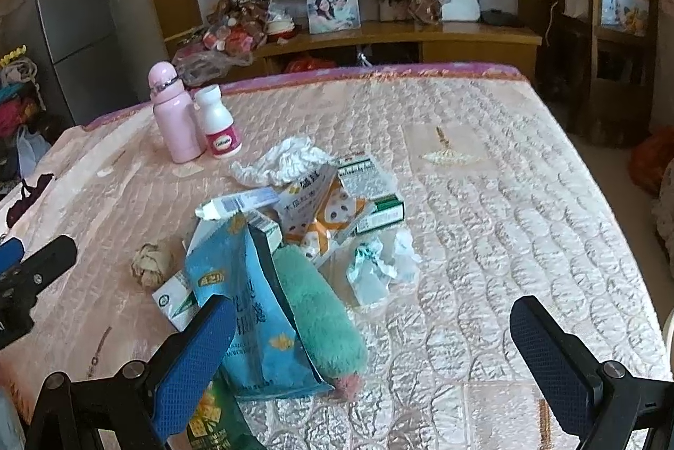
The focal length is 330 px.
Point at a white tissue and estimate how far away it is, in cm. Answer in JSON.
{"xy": [289, 161], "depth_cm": 37.3}
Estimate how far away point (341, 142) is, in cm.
45.4
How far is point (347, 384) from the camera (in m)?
0.179
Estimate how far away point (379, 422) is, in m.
0.175
